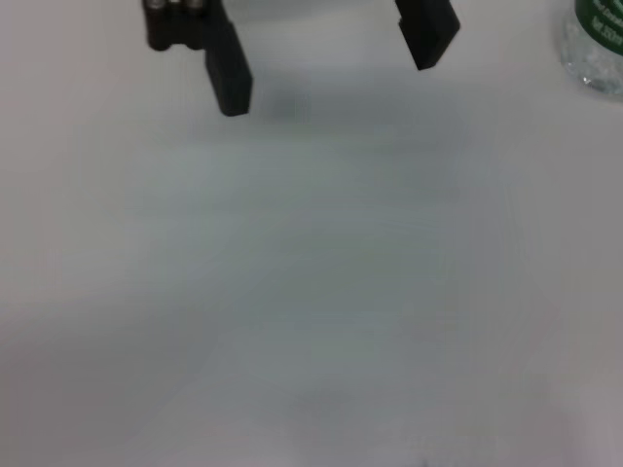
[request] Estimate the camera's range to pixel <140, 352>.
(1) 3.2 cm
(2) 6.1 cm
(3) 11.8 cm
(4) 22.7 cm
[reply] 4
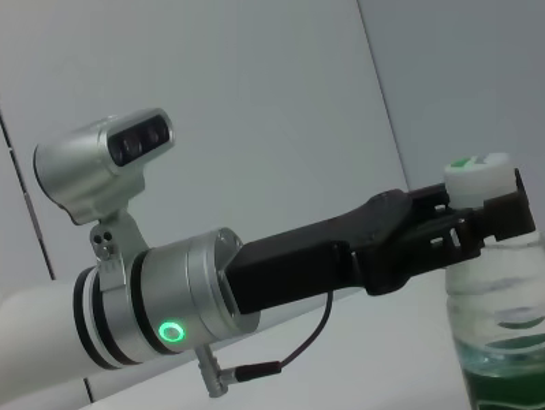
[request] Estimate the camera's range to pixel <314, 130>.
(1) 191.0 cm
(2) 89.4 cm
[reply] 2
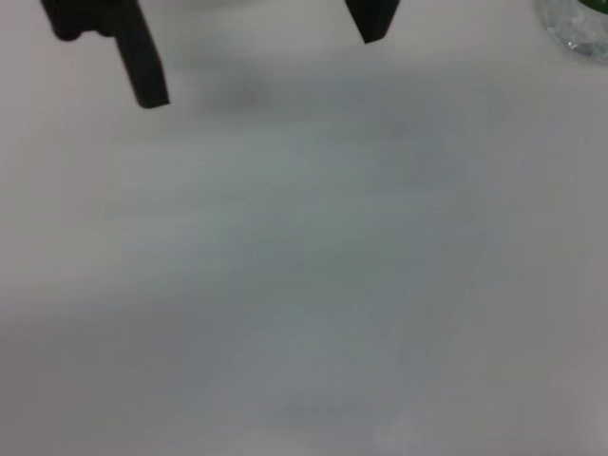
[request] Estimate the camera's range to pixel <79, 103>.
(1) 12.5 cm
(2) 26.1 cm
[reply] 2
